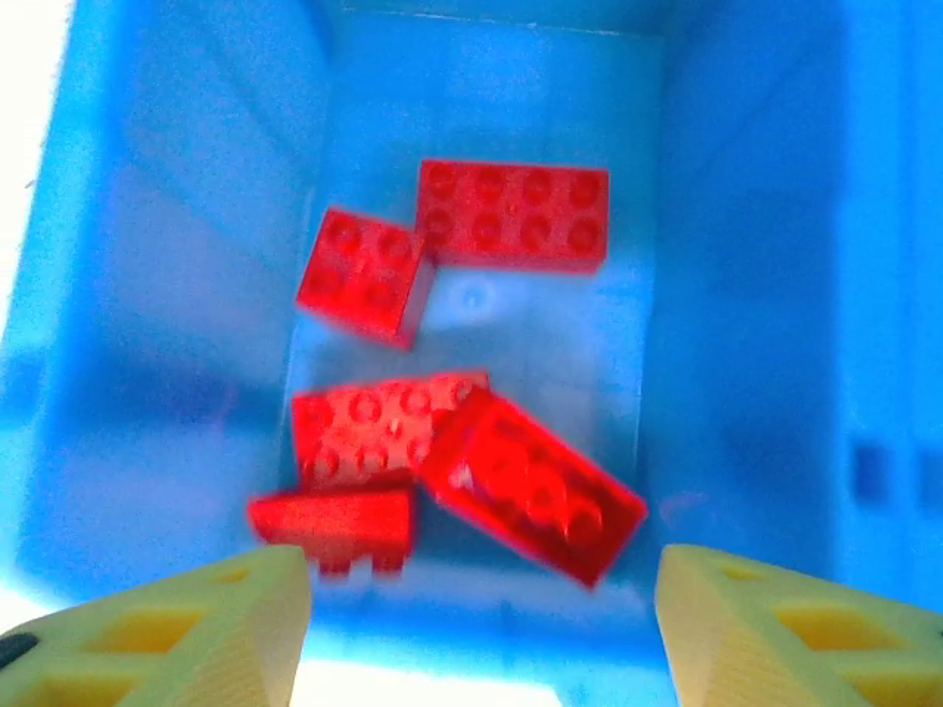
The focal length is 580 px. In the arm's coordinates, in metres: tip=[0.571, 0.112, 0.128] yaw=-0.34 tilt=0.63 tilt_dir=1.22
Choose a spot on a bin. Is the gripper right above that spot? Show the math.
Bin: pixel (179, 295)
Where the gripper would land: (480, 527)
Error right in the image: about -0.070 m
Error up in the image: about 0.056 m
Image right, in the arm's axes = (cos(yaw), sin(yaw)) = (cos(-0.34), sin(-0.34)) = (0.943, -0.333)
Image up, in the arm's axes = (-sin(yaw), cos(yaw)) = (0.333, 0.943)
Move = error right * image right + error up * image up = -0.070 * (0.943, -0.333) + 0.056 * (0.333, 0.943) = (-0.047, 0.076) m
New position = tip + move = (0.571, 0.112) + (-0.047, 0.076) = (0.524, 0.188) m
Distance to move = sqrt((-0.047)^2 + 0.076^2) = 0.089 m
Lined up (within 0.02 m)? 0.089 >= 0.02, so no
